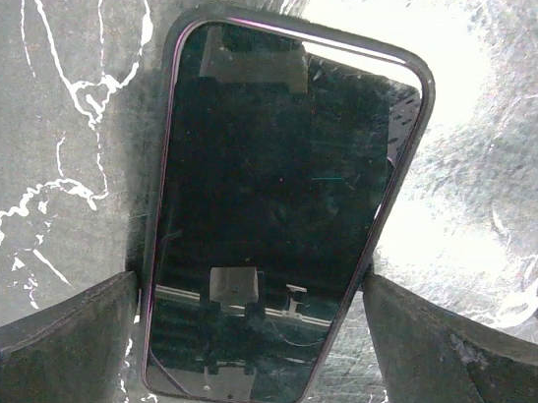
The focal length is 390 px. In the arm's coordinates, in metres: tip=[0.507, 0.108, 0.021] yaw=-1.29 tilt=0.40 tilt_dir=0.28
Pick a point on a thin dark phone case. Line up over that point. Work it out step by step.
Thin dark phone case: pixel (276, 25)
Spot straight below the gripper: (250, 282)
Offset right in the image: about 0.007 m
Offset up in the image: about 0.088 m
Image right, in the arm's axes = (cos(yaw), sin(yaw)) = (cos(-1.29), sin(-1.29)) = (0.277, -0.961)
Image up, in the arm's axes = (-sin(yaw), cos(yaw)) = (0.961, 0.277)
Move = offset right * image right + offset up * image up = 0.007 * (0.277, -0.961) + 0.088 * (0.961, 0.277) = (0.087, 0.018) m
Target = tip + move = (0.507, 0.108) + (0.087, 0.018) = (0.594, 0.126) m
Distance to move = sqrt(0.087^2 + 0.018^2) = 0.089 m
Lined up before moving (within 0.02 m)? 0.089 >= 0.02, so no
